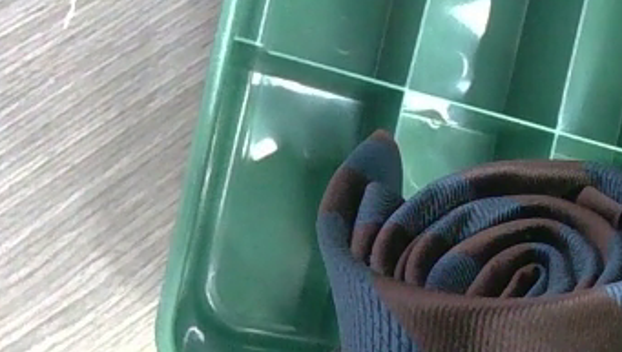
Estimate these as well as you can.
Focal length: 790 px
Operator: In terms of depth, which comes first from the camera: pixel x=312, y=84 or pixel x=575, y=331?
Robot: Pixel x=575, y=331
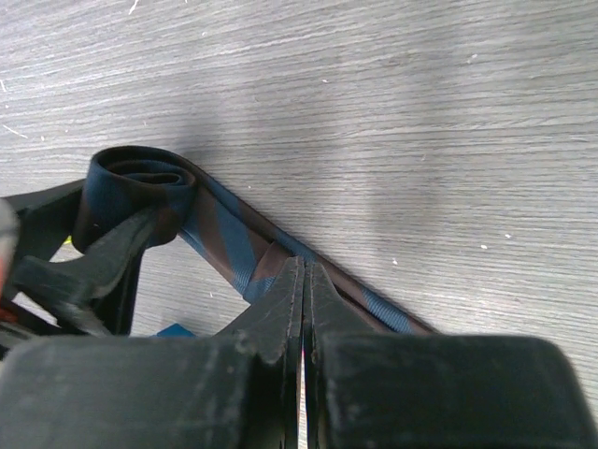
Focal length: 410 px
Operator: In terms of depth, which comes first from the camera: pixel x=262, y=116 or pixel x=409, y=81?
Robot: Pixel x=409, y=81
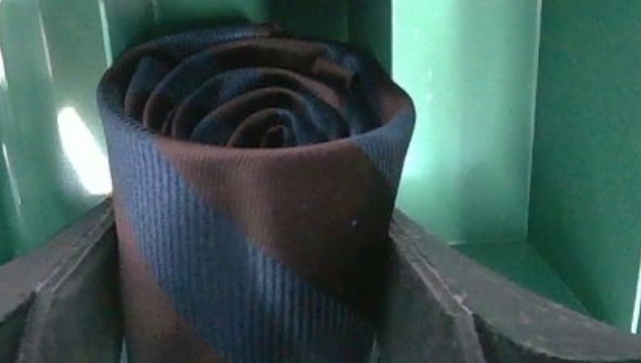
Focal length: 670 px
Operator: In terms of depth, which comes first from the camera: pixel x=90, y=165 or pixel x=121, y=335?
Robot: Pixel x=121, y=335
